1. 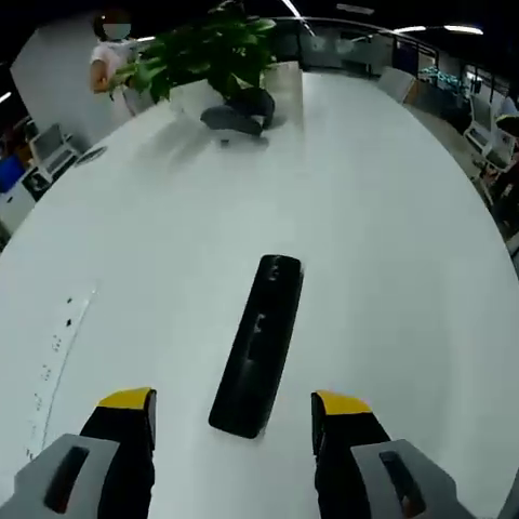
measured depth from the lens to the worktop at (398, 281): 18.2 centimeters
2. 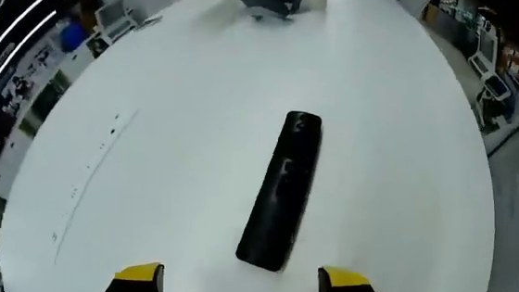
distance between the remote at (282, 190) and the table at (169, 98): 21.9 centimeters
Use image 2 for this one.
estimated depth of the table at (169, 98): 26.7 centimeters
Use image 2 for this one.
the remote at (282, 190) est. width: 4.1 centimeters
